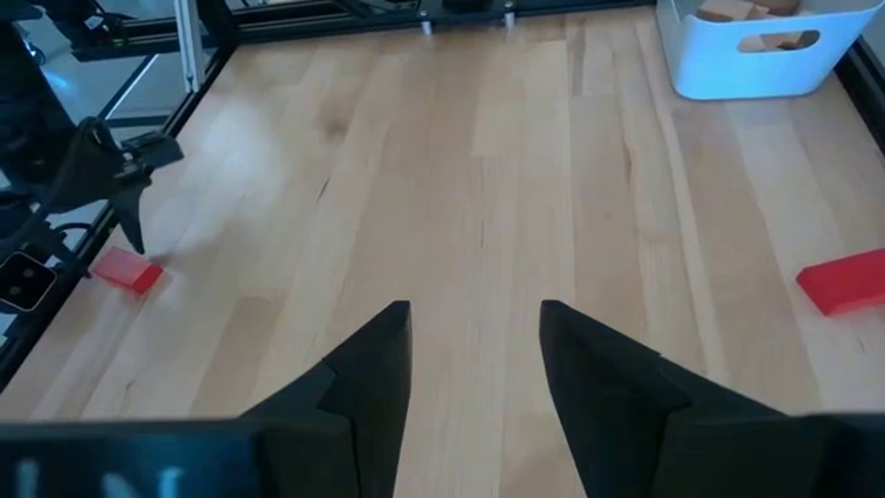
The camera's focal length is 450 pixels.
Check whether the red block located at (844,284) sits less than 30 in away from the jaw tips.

Yep

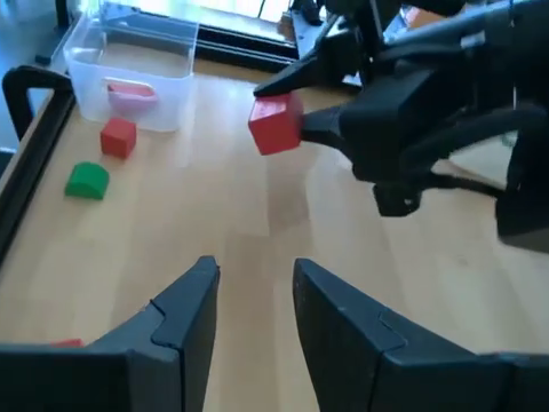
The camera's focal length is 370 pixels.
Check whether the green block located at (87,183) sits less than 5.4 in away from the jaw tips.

Nope

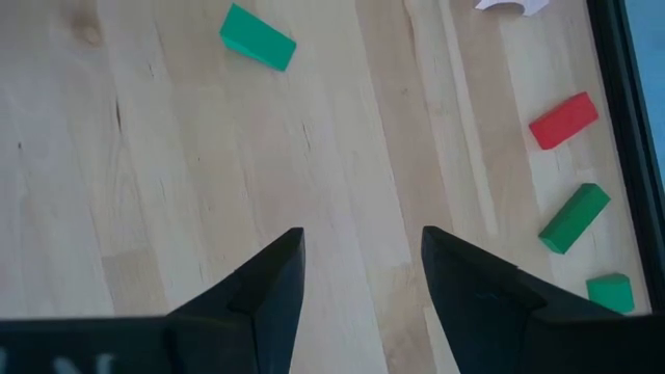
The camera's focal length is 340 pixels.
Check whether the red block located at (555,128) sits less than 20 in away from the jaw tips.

Yep

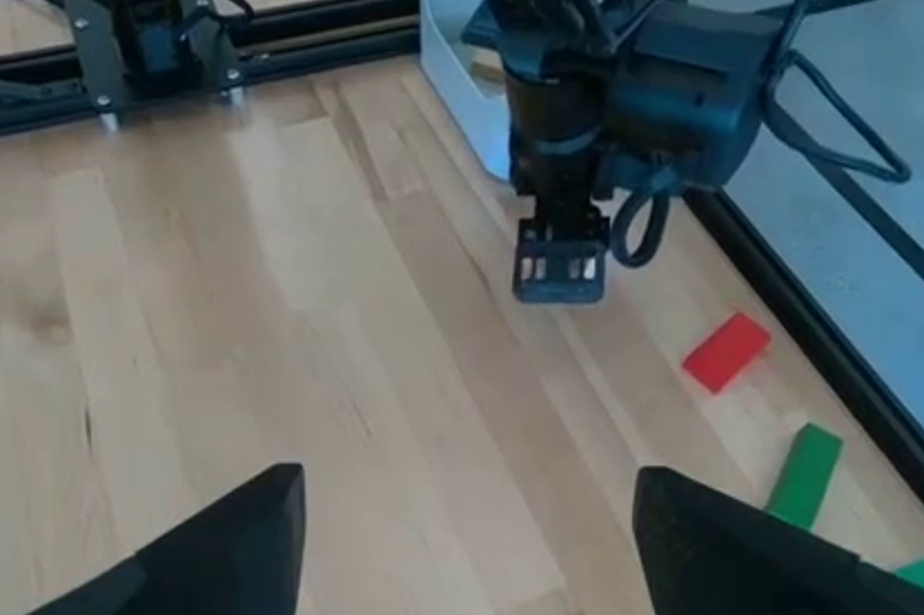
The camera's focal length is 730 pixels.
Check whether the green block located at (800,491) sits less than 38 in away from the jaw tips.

Yep

